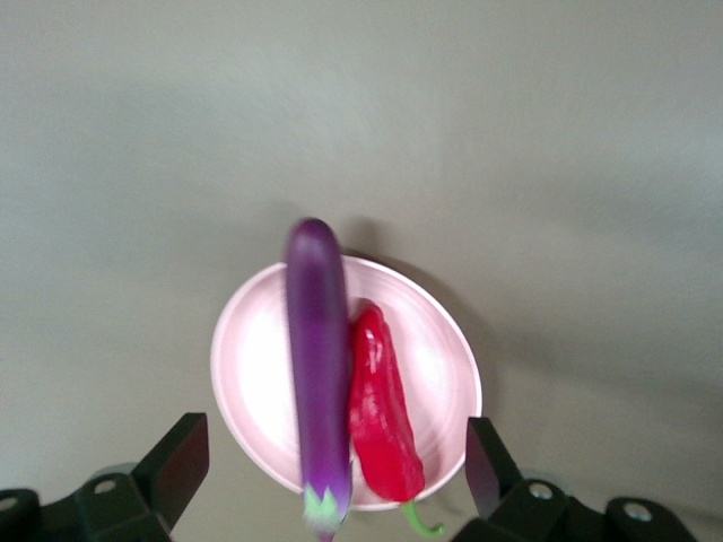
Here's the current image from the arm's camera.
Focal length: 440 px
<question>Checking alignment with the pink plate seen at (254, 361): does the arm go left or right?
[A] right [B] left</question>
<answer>B</answer>
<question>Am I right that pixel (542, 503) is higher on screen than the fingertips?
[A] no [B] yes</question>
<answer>A</answer>
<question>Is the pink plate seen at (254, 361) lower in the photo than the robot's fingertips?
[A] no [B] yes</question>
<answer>A</answer>
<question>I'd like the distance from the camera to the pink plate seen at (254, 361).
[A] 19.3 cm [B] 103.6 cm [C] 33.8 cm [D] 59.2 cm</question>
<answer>C</answer>
